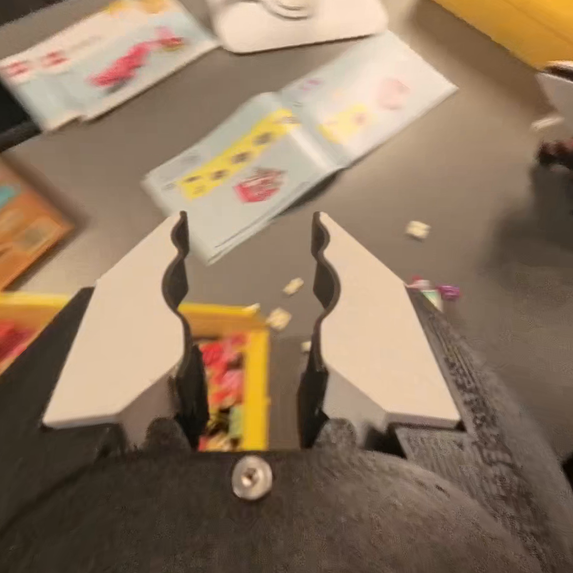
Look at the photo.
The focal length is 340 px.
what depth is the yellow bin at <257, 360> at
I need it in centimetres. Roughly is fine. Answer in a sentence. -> Relative to the camera, the yellow bin at <257, 360> sits at a depth of 29 cm.
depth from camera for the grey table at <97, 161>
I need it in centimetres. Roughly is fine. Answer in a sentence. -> In camera coordinates, the grey table at <97, 161> has a depth of 35 cm.
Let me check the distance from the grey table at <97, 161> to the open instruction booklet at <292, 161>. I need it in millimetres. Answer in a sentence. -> Measured point to point, the grey table at <97, 161> and the open instruction booklet at <292, 161> are 222 mm apart.
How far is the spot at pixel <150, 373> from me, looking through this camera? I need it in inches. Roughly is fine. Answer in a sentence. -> From the viewpoint of this photo, the spot at pixel <150, 373> is 3 in away.
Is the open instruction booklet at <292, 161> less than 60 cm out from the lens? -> Yes
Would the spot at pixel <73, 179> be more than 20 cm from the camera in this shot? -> Yes
